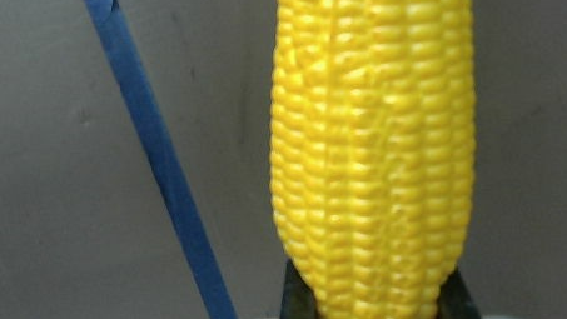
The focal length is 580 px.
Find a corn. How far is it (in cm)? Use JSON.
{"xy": [372, 109], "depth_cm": 12.5}
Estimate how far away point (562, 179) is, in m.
0.184
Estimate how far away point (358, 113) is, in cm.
12.5
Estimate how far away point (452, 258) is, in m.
0.138
